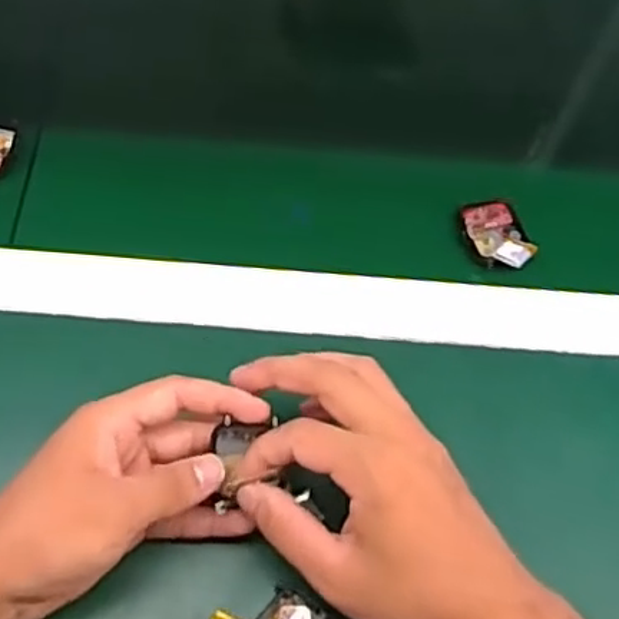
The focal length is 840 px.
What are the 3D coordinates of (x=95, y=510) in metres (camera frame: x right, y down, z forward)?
(-0.091, 0.084, 0.353)

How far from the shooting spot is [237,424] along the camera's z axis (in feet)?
1.293

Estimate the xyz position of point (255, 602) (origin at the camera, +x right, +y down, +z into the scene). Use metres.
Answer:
(-0.027, 0.138, 0.408)

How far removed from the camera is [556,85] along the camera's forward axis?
991 mm

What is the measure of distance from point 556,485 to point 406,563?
13.8cm

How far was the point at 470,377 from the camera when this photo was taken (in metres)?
0.472

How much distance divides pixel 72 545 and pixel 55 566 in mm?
11

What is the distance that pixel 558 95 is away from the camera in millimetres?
995

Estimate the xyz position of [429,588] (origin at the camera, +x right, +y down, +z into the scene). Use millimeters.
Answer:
(47, 111, 353)

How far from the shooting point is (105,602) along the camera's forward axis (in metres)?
0.402

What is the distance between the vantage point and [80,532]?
1.143 feet

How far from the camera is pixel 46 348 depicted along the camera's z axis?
1.506 feet

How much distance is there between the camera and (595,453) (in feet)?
1.532

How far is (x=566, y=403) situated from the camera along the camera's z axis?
47.5 centimetres

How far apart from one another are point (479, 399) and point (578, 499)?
0.226ft

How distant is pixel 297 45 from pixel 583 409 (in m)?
0.855

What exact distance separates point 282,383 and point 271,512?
0.057m
